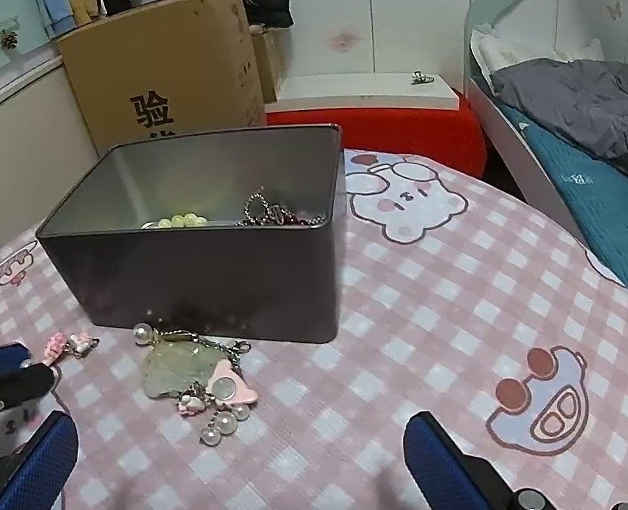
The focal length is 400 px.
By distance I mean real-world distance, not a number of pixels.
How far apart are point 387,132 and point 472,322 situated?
4.071ft

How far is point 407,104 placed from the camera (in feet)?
4.287

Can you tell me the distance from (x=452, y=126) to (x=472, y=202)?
117.5cm

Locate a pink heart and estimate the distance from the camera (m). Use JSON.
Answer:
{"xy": [231, 390], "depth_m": 0.161}

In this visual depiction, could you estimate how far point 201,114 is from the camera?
967mm

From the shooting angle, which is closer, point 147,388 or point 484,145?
point 147,388

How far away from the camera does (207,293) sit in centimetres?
17.4

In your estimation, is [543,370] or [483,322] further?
[483,322]

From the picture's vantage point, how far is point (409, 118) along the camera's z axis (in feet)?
4.243

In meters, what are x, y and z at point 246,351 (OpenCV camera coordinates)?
(-0.032, 0.046, 0.187)

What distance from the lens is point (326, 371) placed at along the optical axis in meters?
0.177

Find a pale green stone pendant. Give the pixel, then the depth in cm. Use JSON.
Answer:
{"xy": [178, 370], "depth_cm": 17.3}

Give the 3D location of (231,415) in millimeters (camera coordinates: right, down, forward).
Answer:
(-33, 67, 157)

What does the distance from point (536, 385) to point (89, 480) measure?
8.14 inches

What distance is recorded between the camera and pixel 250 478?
14.0 centimetres

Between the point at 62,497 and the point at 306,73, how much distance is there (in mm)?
1662

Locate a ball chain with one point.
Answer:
(273, 213)

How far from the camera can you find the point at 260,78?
1250 millimetres

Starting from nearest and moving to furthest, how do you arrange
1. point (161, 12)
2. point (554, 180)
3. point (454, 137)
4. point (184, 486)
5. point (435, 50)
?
point (184, 486), point (161, 12), point (554, 180), point (454, 137), point (435, 50)

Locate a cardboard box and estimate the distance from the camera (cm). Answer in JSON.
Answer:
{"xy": [168, 72], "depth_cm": 88.0}

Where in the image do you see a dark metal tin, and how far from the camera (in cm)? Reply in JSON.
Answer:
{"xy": [214, 282], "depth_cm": 16.9}

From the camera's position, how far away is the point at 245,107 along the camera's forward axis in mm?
1021
